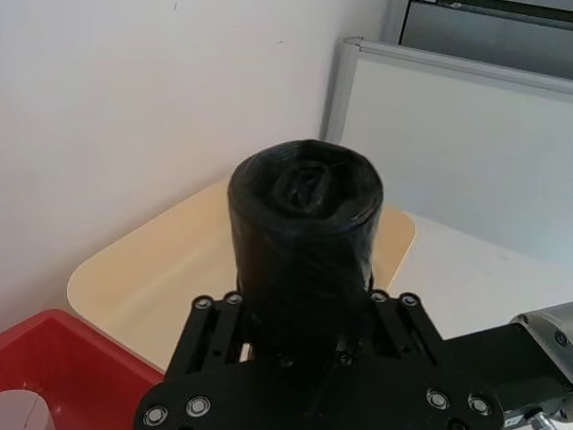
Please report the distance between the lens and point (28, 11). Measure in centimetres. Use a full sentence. The camera depth at point (28, 11) is 29.5 cm.
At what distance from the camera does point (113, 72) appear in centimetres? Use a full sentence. The z-distance from the camera to point (113, 72) is 37.2 cm.
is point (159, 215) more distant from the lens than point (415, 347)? Yes.
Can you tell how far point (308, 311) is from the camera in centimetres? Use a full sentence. The distance from the camera to point (308, 311) is 12.9 cm.
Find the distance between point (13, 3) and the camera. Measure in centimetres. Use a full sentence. The distance between the lens and point (13, 3) is 28.6 cm.
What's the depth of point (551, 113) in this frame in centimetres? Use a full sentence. From the lens, point (551, 113) is about 70.3 cm away.
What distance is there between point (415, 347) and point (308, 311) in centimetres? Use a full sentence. A string stretched from point (415, 347) to point (308, 311) would measure 4.0 cm.
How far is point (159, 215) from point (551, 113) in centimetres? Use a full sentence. The straight-line distance between point (159, 215) and point (551, 113) is 66.6 cm.
